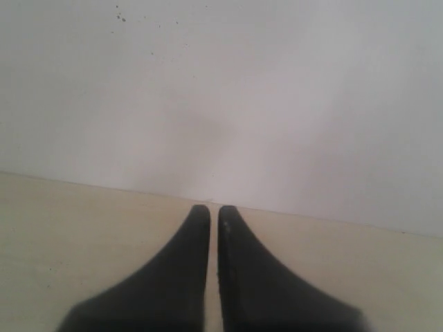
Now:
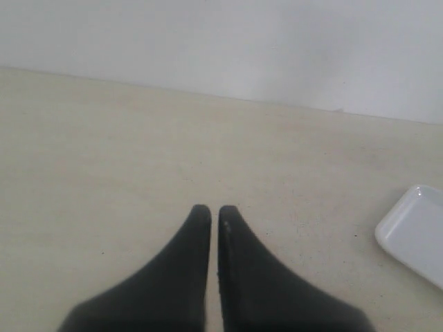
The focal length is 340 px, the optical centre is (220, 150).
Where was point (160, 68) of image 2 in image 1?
[32, 160]
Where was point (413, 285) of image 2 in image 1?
out of view
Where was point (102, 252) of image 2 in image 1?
out of view
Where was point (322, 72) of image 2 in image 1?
[199, 171]
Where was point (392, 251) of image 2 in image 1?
out of view
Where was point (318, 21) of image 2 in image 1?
[194, 129]
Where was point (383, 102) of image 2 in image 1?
[250, 200]
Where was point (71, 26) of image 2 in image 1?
out of view
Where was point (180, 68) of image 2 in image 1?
[56, 162]
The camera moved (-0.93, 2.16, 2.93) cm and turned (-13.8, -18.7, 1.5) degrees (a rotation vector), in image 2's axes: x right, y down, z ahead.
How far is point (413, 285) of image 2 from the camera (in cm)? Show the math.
In image 1: out of view, so can't triangulate
Depth ≈ 35.1 cm
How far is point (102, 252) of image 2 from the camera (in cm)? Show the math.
In image 1: out of view, so can't triangulate
Depth ≈ 32.9 cm
